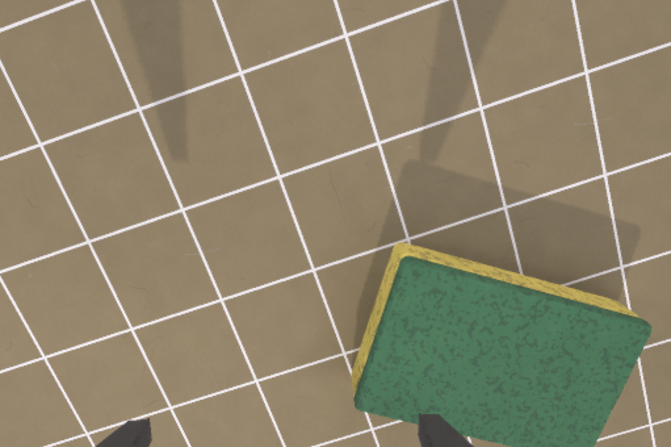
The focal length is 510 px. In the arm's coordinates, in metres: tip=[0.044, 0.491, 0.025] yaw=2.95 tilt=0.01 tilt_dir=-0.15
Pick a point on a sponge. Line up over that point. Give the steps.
Sponge: pixel (495, 354)
Where the gripper would land: (294, 339)
Offset right in the picture: about 0.075 m
Offset up in the picture: about 0.005 m, ignoring height (the point only appears below the landing spot because of the viewpoint)
Picture right, in the arm's axes = (cos(yaw), sin(yaw)) = (cos(2.95), sin(2.95)) = (-0.982, 0.190)
Picture up, in the arm's axes = (-sin(yaw), cos(yaw)) = (-0.190, -0.982)
Move = offset right * picture right + offset up * picture up = 0.075 * (-0.982, 0.190) + 0.005 * (-0.190, -0.982) = (-0.075, 0.009) m
Target = tip + move = (0.044, 0.491) + (-0.075, 0.009) = (-0.031, 0.500) m
Distance to move = sqrt((-0.075)^2 + 0.009^2) = 0.076 m
Lined up to begin with (within 0.02 m)? 0.076 >= 0.02, so no
